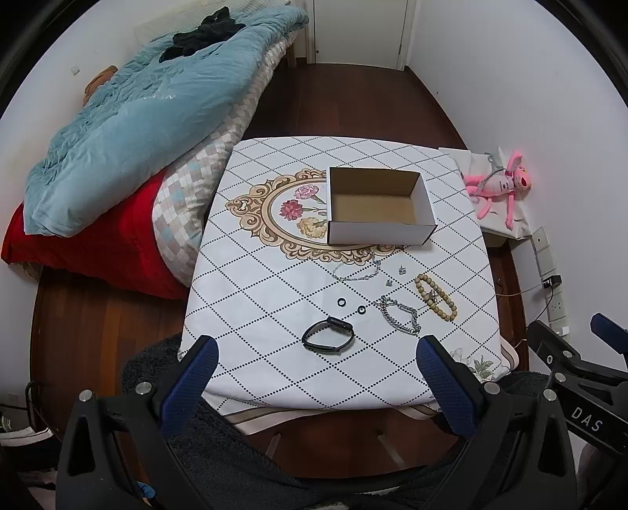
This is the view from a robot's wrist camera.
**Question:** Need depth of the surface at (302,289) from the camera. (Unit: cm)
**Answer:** 38 centimeters

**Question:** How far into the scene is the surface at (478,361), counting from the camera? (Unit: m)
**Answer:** 0.32 meters

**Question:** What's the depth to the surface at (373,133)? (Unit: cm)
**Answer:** 117 centimeters

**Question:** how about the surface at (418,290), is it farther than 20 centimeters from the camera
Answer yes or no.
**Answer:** yes

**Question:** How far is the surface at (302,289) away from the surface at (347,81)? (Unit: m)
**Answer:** 1.86 meters

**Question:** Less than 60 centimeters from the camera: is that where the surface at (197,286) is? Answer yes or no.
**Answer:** yes

